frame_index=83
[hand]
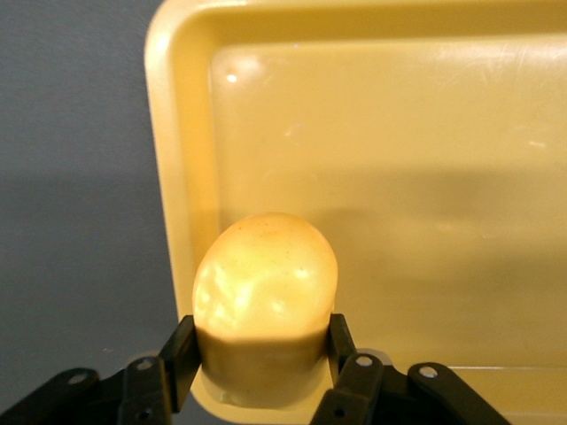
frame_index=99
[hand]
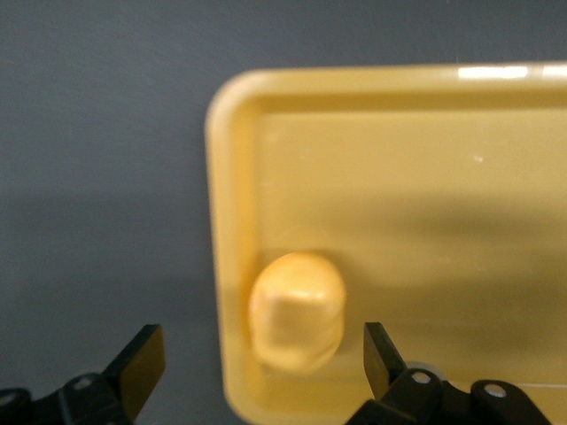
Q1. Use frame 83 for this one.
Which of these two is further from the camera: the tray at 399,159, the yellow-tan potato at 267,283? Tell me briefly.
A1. It's the tray.

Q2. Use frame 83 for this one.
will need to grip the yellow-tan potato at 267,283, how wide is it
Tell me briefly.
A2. 60 mm wide.

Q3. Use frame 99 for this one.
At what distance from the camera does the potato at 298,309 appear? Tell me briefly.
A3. It's about 212 mm away.

